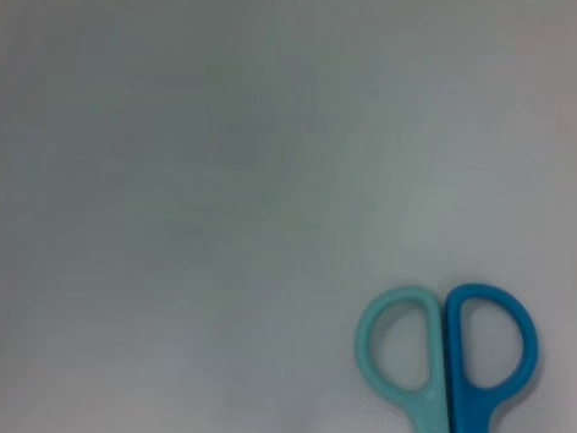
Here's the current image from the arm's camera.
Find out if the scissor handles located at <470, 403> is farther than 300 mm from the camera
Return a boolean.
False
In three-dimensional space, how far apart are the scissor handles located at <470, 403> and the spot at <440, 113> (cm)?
9.0 cm
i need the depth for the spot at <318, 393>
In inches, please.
9.1 in
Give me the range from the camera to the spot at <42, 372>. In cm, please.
24.0 cm
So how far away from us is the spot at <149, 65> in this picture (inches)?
9.9 in
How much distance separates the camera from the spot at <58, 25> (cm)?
25.7 cm
